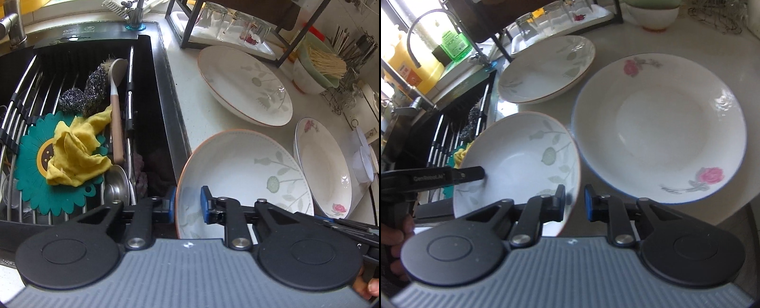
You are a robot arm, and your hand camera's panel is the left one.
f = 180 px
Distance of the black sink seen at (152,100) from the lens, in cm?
24.6
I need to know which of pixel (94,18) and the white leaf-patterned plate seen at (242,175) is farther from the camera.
pixel (94,18)
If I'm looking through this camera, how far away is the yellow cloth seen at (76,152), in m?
0.205
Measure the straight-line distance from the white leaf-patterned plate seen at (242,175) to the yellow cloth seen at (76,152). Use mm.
216
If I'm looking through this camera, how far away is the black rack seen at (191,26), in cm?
26.2
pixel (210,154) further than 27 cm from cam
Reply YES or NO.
NO
